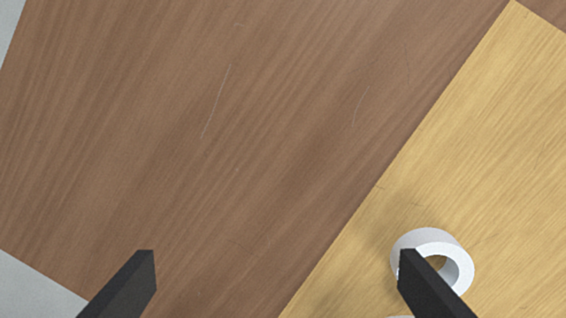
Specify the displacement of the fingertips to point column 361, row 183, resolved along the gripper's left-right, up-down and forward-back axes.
Go 59 millimeters right, 12 millimeters up and 87 millimeters forward.

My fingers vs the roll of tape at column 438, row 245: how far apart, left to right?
For the roll of tape at column 438, row 245: 107 millimeters right.

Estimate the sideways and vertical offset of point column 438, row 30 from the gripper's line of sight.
Go 96 millimeters right and 110 millimeters up.

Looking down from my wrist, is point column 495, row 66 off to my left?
No

